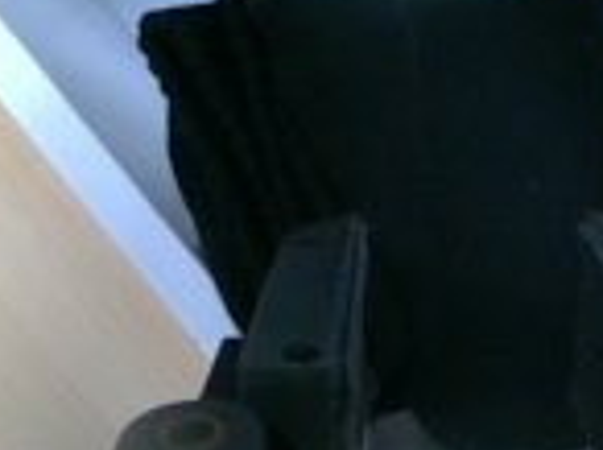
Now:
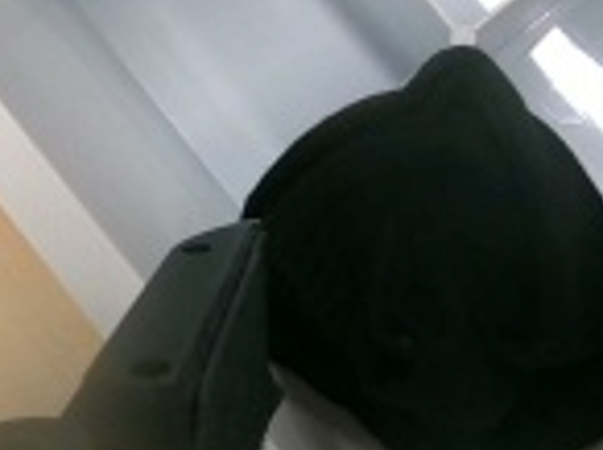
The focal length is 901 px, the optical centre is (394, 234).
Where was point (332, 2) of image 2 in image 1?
hidden
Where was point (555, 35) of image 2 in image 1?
hidden
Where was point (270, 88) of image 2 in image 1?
hidden
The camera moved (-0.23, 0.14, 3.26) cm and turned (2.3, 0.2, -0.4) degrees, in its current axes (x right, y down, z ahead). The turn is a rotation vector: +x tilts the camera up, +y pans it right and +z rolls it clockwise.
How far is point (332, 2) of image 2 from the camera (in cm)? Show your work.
In image 1: hidden, so can't triangulate
Estimated depth ≈ 19.7 cm
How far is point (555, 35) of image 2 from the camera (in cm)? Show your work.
In image 1: hidden, so can't triangulate
Estimated depth ≈ 19.6 cm
